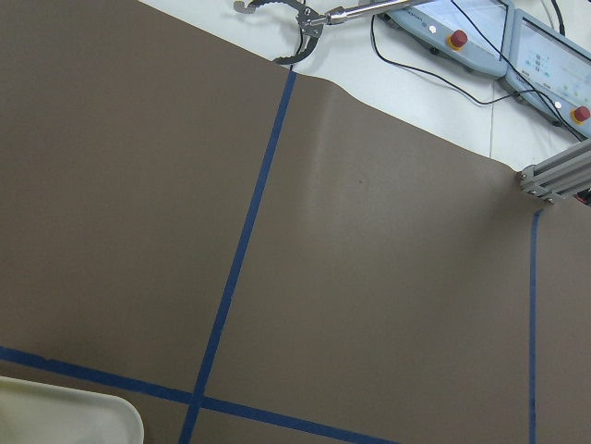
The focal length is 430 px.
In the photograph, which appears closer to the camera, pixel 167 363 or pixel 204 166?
pixel 167 363

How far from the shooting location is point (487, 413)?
0.499 m

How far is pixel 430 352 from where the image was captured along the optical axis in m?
0.497

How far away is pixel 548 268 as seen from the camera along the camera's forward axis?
60.3cm

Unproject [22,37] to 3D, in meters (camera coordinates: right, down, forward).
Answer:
(-0.283, -0.193, 0.441)

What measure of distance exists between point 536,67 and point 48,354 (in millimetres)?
957

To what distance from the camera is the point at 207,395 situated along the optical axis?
1.315 ft

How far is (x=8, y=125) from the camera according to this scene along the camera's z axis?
411 mm

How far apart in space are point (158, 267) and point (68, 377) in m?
0.120

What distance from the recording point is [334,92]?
561 millimetres

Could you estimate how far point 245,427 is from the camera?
40.4cm

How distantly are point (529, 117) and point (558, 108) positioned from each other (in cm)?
5.6

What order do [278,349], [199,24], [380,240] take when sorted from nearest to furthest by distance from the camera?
[278,349] → [380,240] → [199,24]

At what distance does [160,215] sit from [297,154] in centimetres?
17.8

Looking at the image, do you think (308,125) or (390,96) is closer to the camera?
(308,125)

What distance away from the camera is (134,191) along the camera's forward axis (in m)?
0.434

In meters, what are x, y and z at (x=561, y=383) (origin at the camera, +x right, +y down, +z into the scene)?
(0.343, 0.205, 0.551)

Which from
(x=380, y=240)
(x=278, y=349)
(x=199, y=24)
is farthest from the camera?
(x=199, y=24)

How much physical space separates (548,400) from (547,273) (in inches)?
6.66

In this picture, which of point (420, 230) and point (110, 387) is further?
point (420, 230)

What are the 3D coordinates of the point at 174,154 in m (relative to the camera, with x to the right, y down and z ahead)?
(-0.130, -0.074, 0.460)

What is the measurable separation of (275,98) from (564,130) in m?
0.673

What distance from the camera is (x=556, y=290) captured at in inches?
23.46
